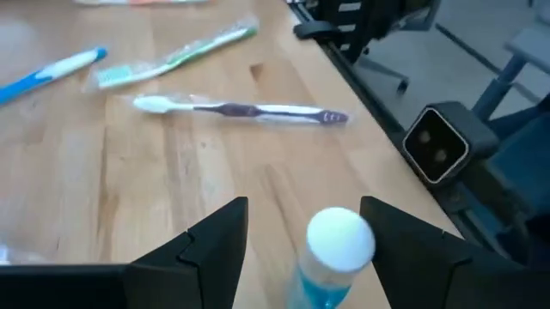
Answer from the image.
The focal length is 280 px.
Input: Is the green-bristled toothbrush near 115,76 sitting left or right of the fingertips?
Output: left
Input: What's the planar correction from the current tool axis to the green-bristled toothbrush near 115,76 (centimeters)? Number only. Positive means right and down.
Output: [-16.4, -3.8]
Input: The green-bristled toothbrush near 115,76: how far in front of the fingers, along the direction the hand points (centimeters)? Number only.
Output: 17.4
